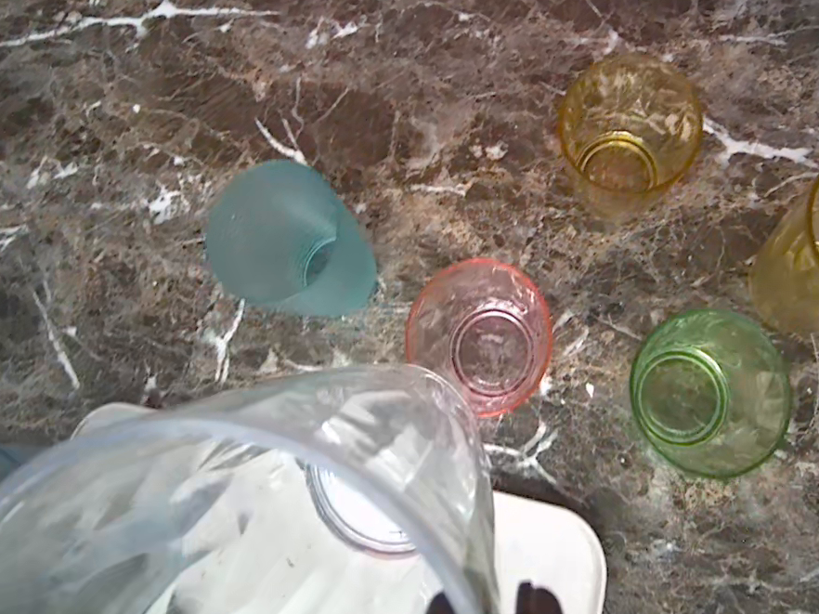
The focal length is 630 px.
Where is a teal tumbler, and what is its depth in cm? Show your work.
Location: (292, 257)
Edge pixels: (290, 161), (290, 313)
Size in pixels = 313 − 161 = 152 px
Physical size ≈ 8.2 cm
Distance from the camera = focal length × physical size / size in pixels = 630 × 8.2 / 152 = 34.0 cm
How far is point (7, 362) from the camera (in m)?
0.480
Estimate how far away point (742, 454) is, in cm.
33.9
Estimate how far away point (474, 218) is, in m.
0.463
